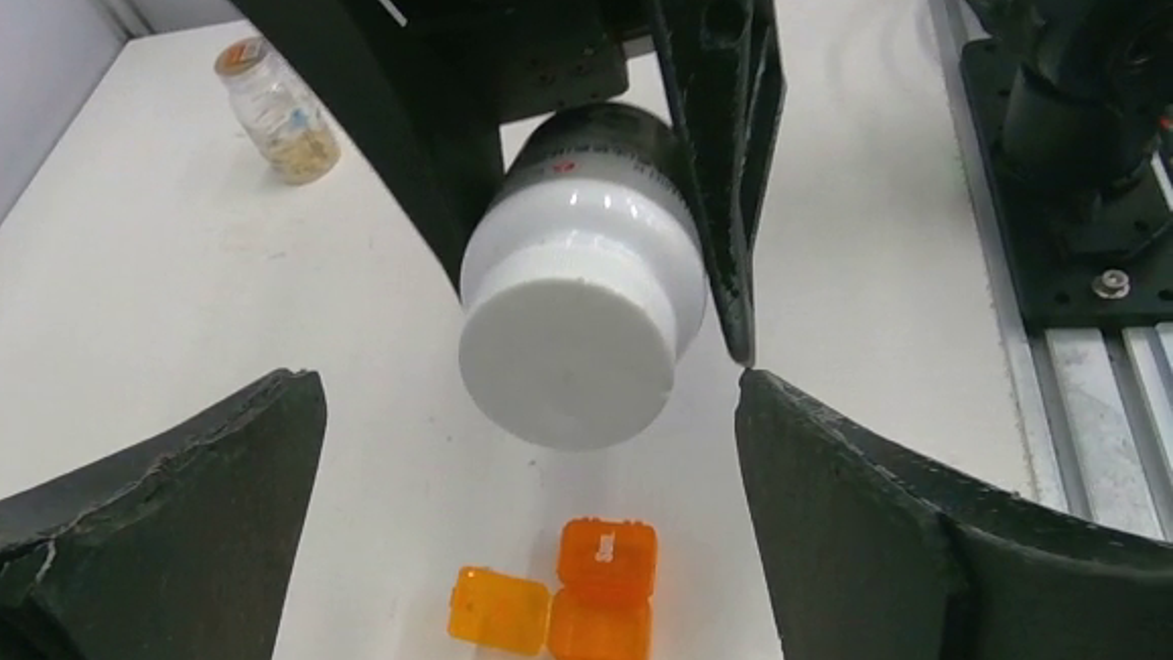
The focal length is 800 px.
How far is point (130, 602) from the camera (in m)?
0.082
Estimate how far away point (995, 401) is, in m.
0.343
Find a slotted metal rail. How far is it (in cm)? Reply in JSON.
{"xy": [1094, 388], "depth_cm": 33.8}
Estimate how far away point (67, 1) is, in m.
0.745
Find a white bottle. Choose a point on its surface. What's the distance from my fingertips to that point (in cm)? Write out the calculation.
Where the fingertips would meet: at (525, 390), depth ≈ 14.9 cm
White bottle: at (585, 287), depth ≈ 13.6 cm
Ahead = object depth − fingertip depth = 13.6 − 14.9 = -1.3 cm
Right of the fingertips ≈ 1.0 cm
Down from the fingertips ≈ -1.9 cm
Distance = √(ahead² + right² + down²) = √((-1.3)² + 1.0² + (-1.9)²) = 2.5 cm
